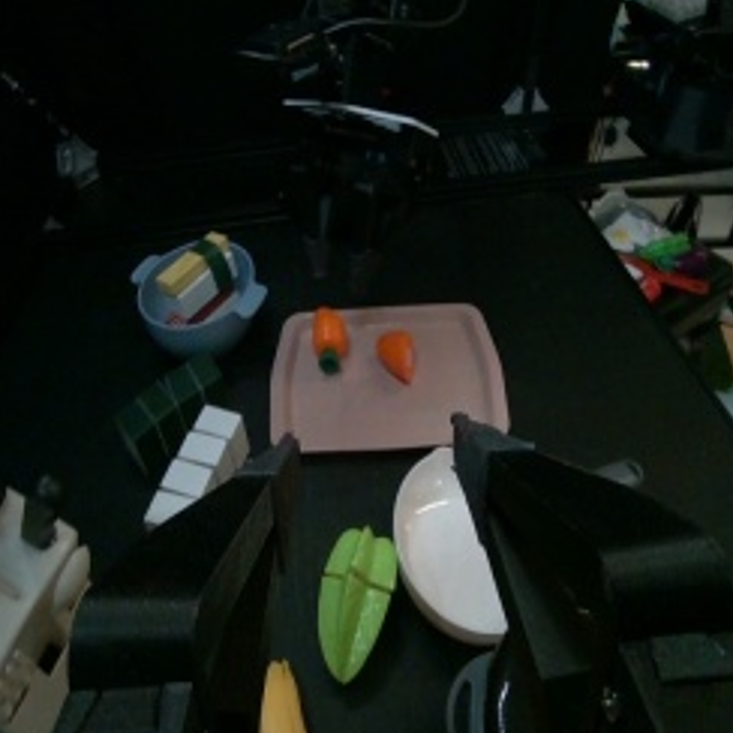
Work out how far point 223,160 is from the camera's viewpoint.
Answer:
73.3 cm
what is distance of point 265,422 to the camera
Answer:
43.8 cm
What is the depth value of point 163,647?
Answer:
6.9 cm
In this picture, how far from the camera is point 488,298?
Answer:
52.9 cm
